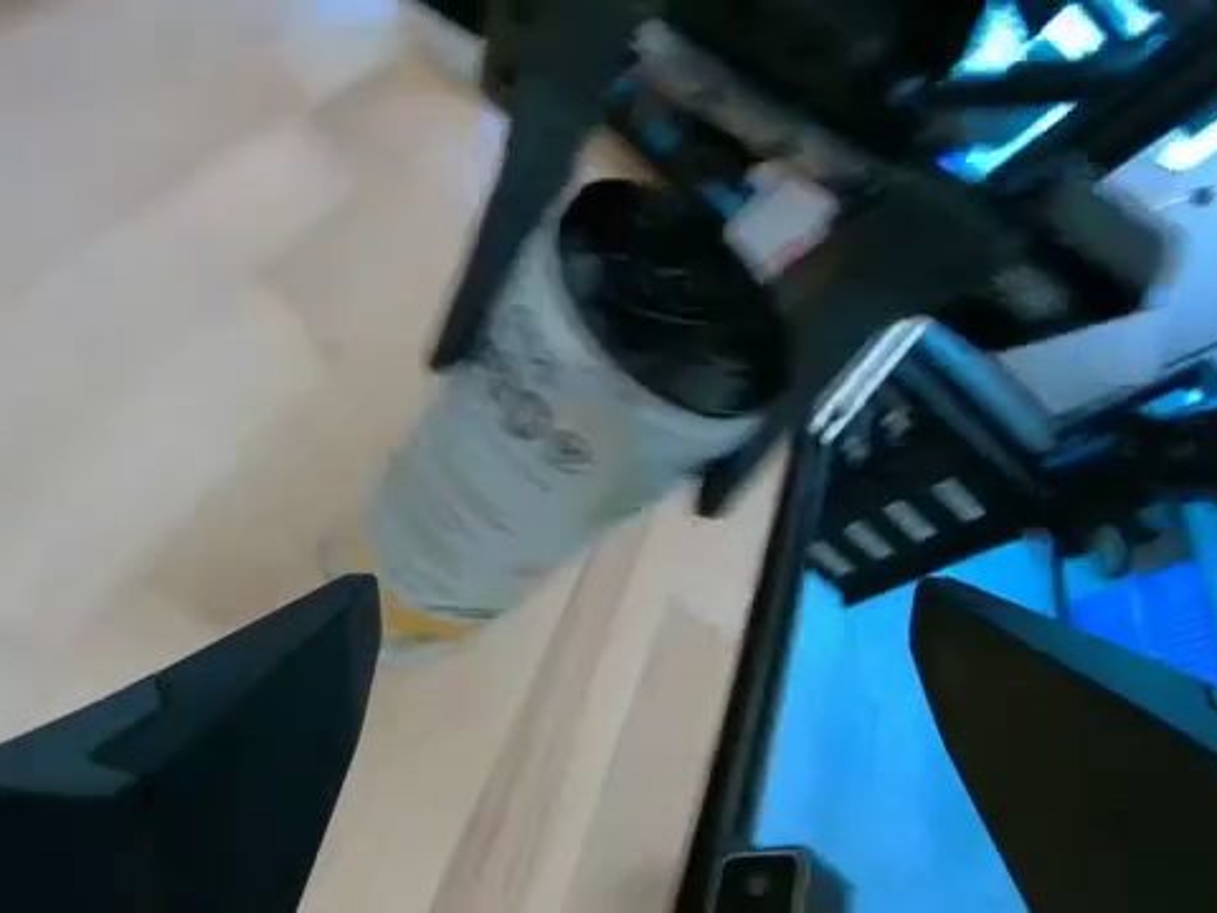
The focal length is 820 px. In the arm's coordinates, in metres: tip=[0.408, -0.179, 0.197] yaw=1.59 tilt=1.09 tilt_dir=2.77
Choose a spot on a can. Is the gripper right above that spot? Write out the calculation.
Can: at (561, 417)
Going straight down, the gripper lands at: (209, 842)
Error right in the image ≈ -0.001 m
Error up in the image ≈ 0.043 m
Image right, in the arm's axes = (cos(yaw), sin(yaw)) = (cos(1.59), sin(1.59)) = (-0.019, 1.000)
Image up, in the arm's axes = (-sin(yaw), cos(yaw)) = (-1.000, -0.019)
Move = error right × image right + error up × image up = -0.001 × (-0.019, 1.000) + 0.043 × (-1.000, -0.019) = (-0.043, -0.002) m
New position = tip + move = (0.408, -0.179) + (-0.043, -0.002) = (0.365, -0.181) m
Length of the move = √((-0.043)² + (-0.002)²) = 0.043 m
Lined up (within 0.02 m)? 0.043 ≥ 0.02, so no
